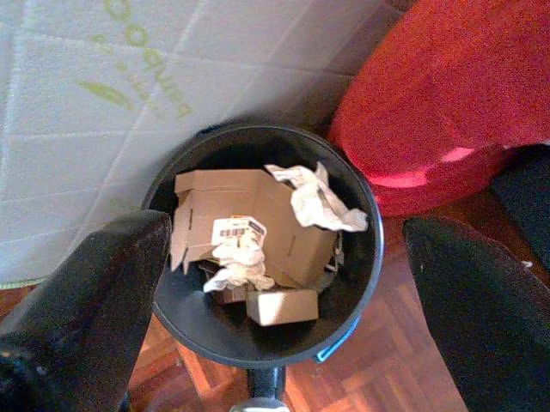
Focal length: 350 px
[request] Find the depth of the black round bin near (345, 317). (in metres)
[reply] Around 0.413 metres.
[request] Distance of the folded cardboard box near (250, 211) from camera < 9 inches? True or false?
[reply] false
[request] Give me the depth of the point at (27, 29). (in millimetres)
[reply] Depth: 201 millimetres.
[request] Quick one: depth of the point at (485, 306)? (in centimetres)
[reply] I'd estimate 6.7 centimetres.
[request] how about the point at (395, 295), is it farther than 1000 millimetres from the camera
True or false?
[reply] false
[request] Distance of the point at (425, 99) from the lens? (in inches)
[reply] Approximately 10.2 inches.
